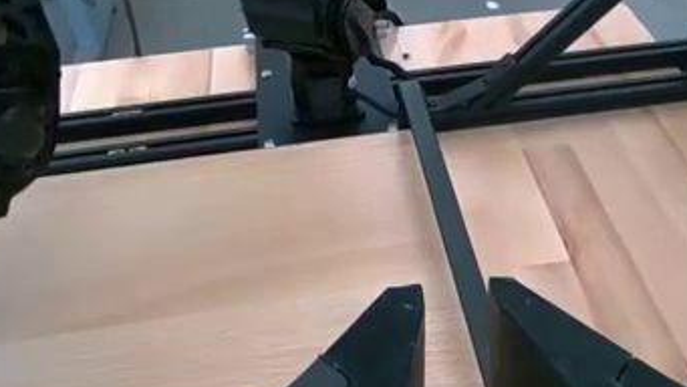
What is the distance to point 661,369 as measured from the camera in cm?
40.8

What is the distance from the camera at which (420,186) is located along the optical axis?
0.335m

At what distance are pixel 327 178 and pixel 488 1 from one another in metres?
2.283

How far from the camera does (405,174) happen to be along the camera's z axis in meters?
0.344

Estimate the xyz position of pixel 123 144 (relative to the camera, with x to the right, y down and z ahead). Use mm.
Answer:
(-193, -44, 596)

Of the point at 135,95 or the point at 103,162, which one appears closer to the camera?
the point at 103,162

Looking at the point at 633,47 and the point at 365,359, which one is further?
the point at 633,47

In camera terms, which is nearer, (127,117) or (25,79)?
(25,79)

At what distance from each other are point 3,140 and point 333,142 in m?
0.170

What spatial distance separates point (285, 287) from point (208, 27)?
220.6 cm

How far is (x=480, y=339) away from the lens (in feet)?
0.778

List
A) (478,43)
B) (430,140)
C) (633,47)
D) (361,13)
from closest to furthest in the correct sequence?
(430,140) < (361,13) < (633,47) < (478,43)

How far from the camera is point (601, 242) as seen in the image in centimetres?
48.6

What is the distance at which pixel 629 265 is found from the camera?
1.541ft

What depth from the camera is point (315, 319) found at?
28.7cm

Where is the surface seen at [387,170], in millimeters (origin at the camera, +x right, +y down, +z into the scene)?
(24, -12, 347)

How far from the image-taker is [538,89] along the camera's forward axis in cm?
60.9

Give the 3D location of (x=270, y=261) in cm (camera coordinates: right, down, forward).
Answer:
(-3.4, 3.2, 31.3)

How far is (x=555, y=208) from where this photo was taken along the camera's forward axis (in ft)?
1.692

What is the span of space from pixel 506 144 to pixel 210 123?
270mm

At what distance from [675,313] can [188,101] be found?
453 millimetres

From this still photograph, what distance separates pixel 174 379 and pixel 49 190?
147 mm

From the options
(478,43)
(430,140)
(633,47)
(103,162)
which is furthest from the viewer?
(478,43)
